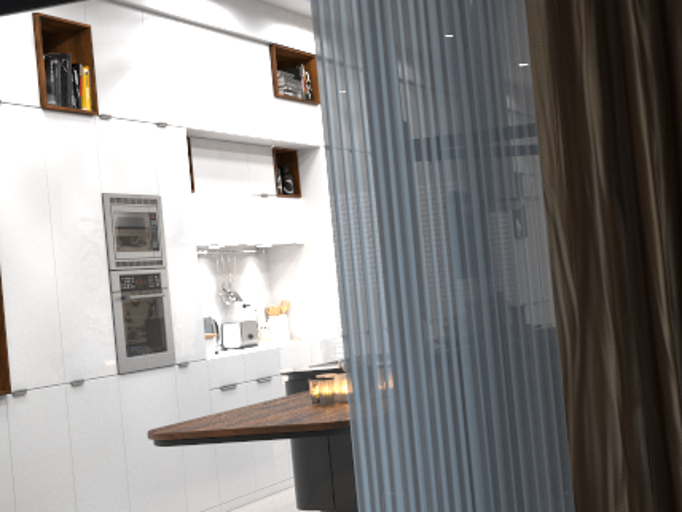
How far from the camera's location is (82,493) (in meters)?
7.53

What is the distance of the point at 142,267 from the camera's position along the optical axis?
325 inches

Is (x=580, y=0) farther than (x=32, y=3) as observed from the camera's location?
No

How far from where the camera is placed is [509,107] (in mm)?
2989

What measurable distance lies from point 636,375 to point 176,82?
6.38m

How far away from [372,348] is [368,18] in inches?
28.5

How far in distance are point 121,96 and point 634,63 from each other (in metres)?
5.83

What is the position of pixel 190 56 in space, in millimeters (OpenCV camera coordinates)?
(-941, -1256, 9012)

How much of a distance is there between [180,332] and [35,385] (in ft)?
4.75

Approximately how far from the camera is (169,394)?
840cm

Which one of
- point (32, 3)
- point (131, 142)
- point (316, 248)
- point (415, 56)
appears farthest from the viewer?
point (316, 248)

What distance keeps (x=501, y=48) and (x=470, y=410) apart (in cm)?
78

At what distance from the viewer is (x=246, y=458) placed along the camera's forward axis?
9163 millimetres

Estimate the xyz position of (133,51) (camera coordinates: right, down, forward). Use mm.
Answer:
(-1208, -1194, 8400)

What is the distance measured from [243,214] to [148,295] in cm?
181

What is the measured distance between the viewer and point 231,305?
10.3 metres

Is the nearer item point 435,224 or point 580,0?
point 580,0

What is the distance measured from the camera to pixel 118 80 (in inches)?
324

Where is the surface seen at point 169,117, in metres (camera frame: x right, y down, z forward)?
(-1.03, -0.84, 8.71)

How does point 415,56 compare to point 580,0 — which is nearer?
point 580,0

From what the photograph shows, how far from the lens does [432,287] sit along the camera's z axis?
3071mm

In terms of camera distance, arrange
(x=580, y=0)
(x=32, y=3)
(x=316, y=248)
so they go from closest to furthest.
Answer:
(x=580, y=0) < (x=32, y=3) < (x=316, y=248)

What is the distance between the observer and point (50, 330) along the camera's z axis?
741 cm
